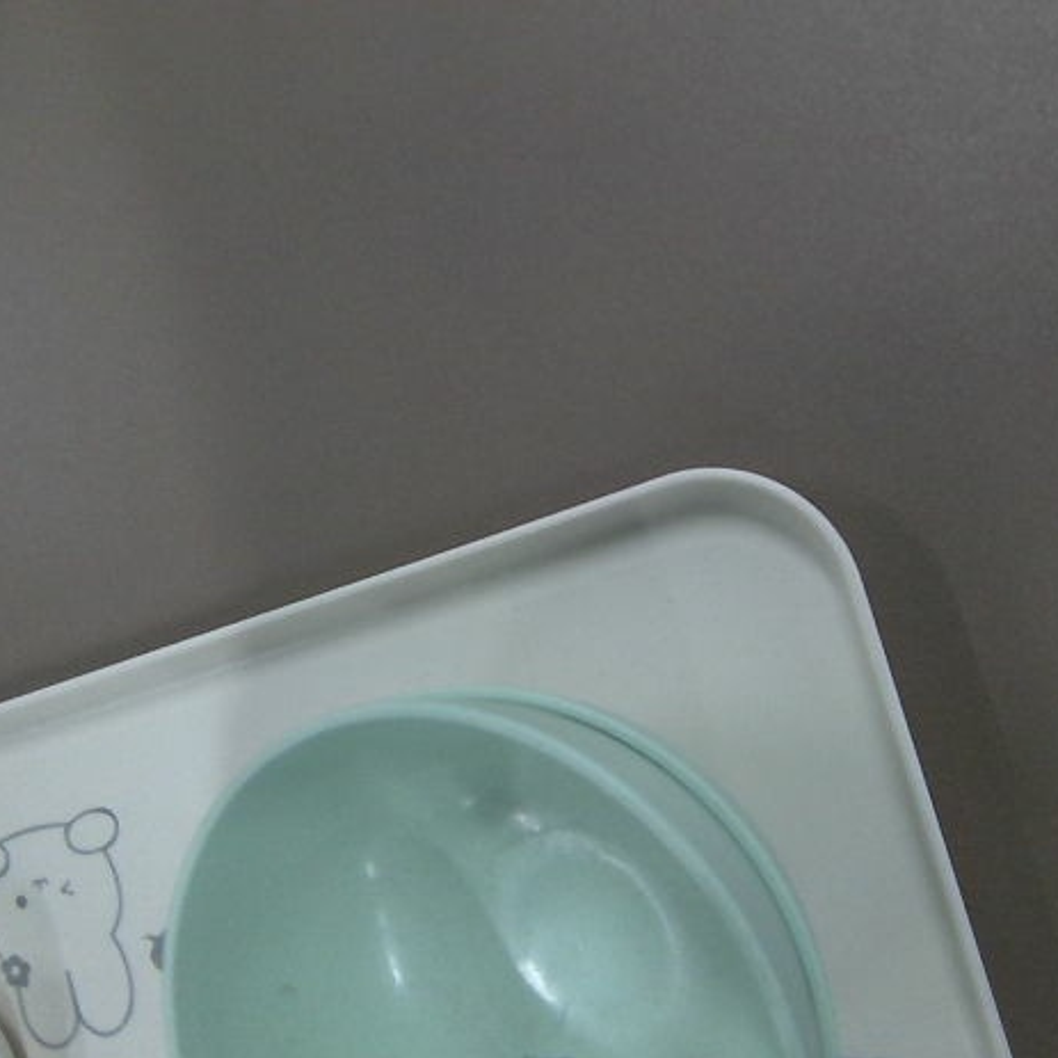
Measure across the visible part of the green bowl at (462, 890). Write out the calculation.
Physical span ≈ 12.9 cm
Edge pixels: (177, 894), (791, 894)
Span in the image = 791 - 177 = 614 px
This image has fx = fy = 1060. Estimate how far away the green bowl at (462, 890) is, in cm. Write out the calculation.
Depth = focal length × physical span / span in the image = 1060 × 12.9 / 614 = 22.3 cm
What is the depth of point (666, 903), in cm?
22.9
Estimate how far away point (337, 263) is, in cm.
27.9
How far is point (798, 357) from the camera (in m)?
0.243
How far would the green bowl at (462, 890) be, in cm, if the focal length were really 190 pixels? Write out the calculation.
Depth = focal length × physical span / span in the image = 190 × 12.9 / 614 = 4.0 cm
